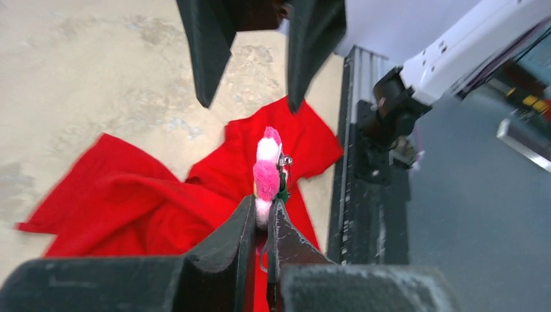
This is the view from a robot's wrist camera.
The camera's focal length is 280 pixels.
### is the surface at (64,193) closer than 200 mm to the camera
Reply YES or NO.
NO

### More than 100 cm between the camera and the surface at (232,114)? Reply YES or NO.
NO

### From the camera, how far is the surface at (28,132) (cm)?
about 38.7 cm

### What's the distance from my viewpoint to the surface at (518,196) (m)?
about 0.593 m

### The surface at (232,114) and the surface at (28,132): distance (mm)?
about 296 mm

